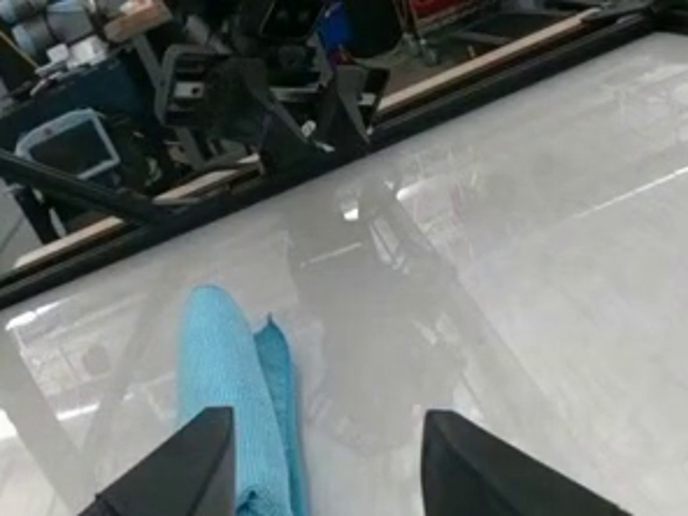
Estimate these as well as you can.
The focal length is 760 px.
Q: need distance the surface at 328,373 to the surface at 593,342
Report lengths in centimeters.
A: 13.9 cm
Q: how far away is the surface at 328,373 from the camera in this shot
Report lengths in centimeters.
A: 42.2 cm
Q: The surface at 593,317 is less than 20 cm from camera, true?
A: no
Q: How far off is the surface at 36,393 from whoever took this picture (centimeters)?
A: 53.1 cm
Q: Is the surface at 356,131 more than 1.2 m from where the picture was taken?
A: no
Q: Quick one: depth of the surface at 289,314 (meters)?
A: 0.502 m
